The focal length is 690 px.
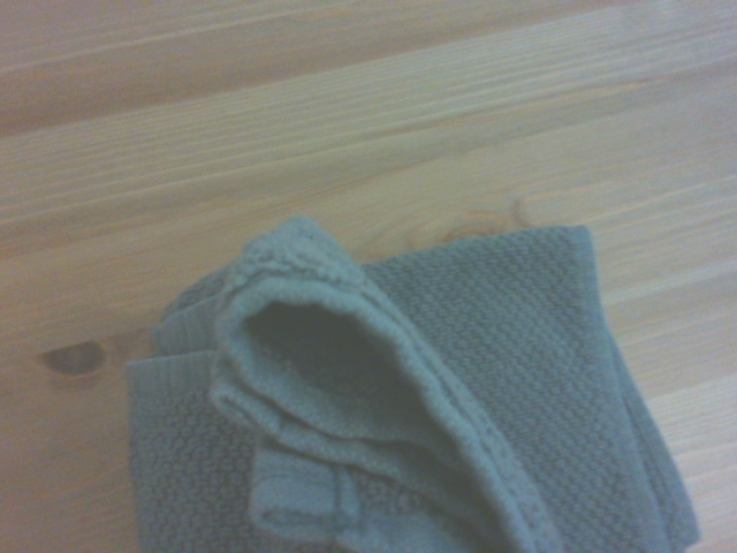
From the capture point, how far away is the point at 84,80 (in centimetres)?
33.1

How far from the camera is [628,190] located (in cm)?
33.8

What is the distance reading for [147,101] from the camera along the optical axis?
331mm

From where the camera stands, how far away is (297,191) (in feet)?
1.069

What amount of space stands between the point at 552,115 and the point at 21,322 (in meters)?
0.265

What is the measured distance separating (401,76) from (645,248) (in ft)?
0.473

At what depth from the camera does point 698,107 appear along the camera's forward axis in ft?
1.171

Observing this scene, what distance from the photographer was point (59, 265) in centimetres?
31.1

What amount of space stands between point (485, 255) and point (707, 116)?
0.532 feet

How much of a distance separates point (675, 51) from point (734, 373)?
16.8 cm

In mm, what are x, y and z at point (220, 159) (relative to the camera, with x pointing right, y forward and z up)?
(-68, 327, 59)

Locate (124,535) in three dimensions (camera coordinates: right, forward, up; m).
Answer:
(-0.097, 0.285, -0.102)

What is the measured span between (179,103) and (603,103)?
209 mm

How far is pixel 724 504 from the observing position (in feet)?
1.008

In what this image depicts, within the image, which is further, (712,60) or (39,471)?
(712,60)

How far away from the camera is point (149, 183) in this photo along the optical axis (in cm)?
32.4

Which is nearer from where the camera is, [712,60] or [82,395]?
[82,395]

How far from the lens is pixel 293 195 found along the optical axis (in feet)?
1.067

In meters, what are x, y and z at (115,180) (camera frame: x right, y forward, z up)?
(-0.115, 0.323, 0.048)

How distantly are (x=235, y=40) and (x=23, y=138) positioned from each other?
10.9 centimetres
